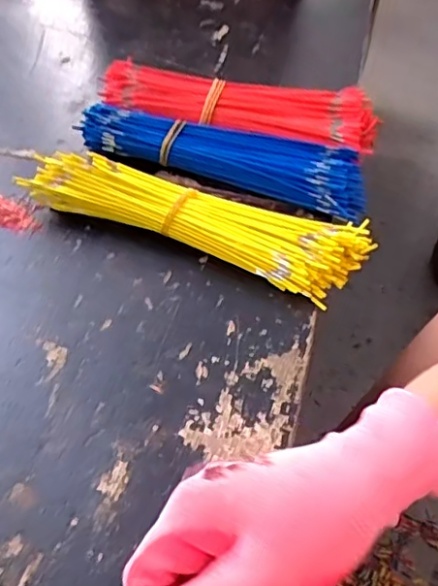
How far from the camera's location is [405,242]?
1.298 meters

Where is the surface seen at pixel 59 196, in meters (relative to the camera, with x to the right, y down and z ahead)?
(-0.124, -0.074, 0.466)

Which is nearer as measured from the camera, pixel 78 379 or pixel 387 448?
pixel 387 448

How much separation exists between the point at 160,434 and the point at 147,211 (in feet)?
0.592

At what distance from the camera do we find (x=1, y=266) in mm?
444

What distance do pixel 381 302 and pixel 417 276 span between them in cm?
9.5

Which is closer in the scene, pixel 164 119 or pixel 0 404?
pixel 0 404

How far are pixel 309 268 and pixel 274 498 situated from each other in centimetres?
22.7

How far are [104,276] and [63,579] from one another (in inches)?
8.54

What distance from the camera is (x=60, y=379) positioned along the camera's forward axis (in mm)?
373

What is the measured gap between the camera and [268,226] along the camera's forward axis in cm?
44.0

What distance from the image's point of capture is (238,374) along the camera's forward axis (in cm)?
37.5

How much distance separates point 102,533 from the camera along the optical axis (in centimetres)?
30.5

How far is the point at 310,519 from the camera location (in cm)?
21.0

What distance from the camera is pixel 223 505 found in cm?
21.6

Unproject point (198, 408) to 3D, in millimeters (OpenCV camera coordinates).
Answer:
(-13, 73, 358)

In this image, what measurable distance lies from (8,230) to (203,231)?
0.521ft

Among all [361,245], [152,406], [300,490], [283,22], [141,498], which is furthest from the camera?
[283,22]

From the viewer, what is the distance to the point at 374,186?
144.4cm

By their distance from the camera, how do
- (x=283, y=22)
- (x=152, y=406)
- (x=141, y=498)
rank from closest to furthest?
(x=141, y=498), (x=152, y=406), (x=283, y=22)

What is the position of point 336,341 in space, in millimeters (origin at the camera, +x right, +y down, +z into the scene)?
(222, 94, 1087)

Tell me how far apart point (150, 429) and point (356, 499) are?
0.162m

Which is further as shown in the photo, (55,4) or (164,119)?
(55,4)
